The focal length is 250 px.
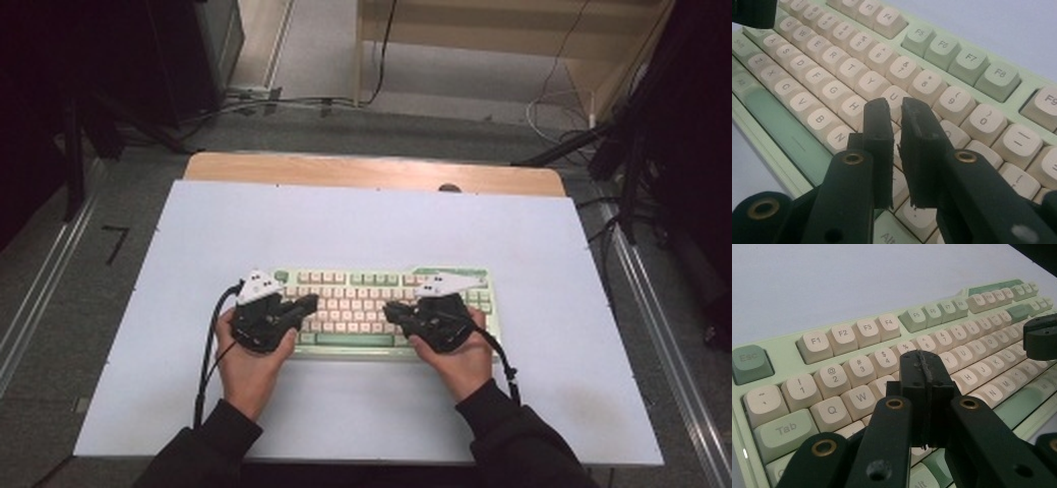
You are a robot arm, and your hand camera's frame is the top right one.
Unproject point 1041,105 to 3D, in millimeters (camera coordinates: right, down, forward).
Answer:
(73, -8, 131)

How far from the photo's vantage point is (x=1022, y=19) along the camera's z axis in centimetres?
22.1

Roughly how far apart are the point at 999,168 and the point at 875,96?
77 millimetres

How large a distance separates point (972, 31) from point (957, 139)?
0.13m

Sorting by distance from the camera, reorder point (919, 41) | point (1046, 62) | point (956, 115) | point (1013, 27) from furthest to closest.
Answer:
point (1013, 27) > point (1046, 62) > point (919, 41) > point (956, 115)

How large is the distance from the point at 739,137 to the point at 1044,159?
190 millimetres

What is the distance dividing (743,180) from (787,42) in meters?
0.10

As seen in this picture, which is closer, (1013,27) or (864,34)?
(864,34)

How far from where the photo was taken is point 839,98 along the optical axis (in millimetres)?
153

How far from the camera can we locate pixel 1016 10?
8.97 inches

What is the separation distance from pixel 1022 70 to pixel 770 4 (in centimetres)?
14.9

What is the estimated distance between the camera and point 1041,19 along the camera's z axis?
219 mm

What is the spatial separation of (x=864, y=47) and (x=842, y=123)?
5.5 centimetres

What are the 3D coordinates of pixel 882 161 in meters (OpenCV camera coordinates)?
(-0.004, 0.012, 0.075)

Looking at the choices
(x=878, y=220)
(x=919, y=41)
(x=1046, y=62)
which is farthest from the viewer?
(x=1046, y=62)

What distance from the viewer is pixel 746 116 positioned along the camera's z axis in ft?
0.52

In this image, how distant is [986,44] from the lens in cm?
20.9

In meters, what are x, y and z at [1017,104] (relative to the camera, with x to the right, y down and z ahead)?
(0.067, -0.010, 0.142)

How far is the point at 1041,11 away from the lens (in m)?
0.22

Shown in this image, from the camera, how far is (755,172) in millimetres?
163

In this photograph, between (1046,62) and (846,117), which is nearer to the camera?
(846,117)

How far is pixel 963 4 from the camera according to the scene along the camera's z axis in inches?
9.39

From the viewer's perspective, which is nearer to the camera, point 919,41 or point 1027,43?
point 919,41
